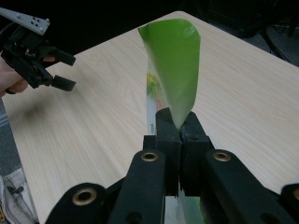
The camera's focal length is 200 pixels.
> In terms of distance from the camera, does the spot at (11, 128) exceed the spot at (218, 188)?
Yes
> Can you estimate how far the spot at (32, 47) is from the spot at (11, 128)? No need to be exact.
189 mm
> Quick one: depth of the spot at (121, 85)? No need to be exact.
487 mm
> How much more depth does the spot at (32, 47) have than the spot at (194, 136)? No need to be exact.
285 mm
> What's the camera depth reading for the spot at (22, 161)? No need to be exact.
382 mm
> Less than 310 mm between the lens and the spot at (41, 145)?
No
